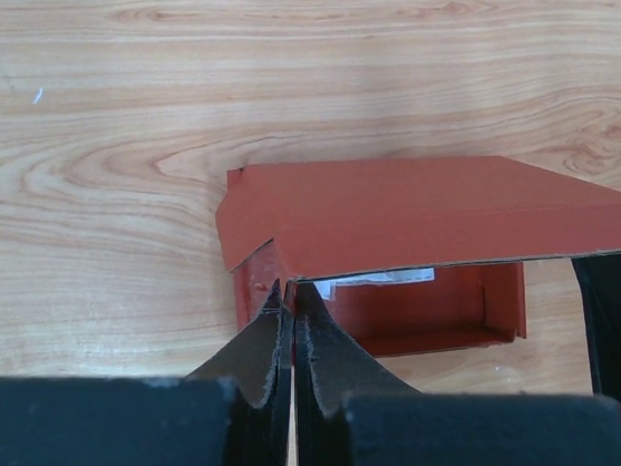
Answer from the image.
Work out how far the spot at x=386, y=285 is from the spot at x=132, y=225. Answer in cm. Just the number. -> 12.1
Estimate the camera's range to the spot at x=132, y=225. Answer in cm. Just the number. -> 21.2
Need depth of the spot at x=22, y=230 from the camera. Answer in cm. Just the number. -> 20.2
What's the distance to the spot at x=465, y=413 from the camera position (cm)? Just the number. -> 3.2
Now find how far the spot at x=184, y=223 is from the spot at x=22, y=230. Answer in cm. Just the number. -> 6.8
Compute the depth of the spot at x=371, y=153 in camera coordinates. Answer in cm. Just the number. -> 23.5
